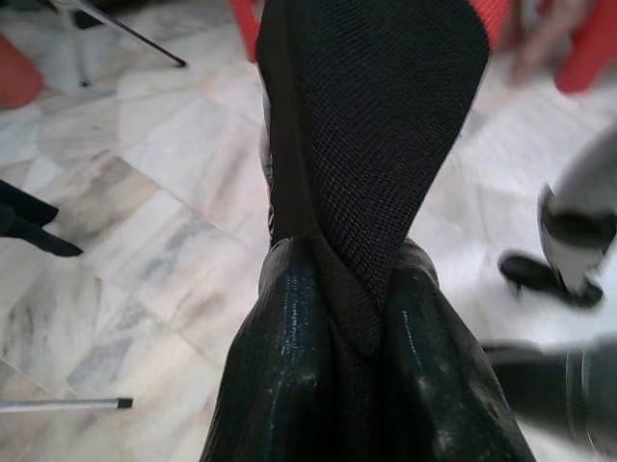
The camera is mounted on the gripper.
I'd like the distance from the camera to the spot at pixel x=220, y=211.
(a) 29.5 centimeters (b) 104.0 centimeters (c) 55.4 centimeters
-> b
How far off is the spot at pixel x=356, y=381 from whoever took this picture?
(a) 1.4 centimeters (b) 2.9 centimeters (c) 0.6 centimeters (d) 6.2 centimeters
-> d
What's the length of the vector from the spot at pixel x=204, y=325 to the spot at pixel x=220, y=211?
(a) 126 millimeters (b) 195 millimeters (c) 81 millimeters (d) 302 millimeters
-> d
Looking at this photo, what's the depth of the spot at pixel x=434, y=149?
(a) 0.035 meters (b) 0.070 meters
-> b
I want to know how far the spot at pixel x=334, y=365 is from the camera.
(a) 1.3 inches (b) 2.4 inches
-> b
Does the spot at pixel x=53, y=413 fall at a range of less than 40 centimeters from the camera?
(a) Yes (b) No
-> b
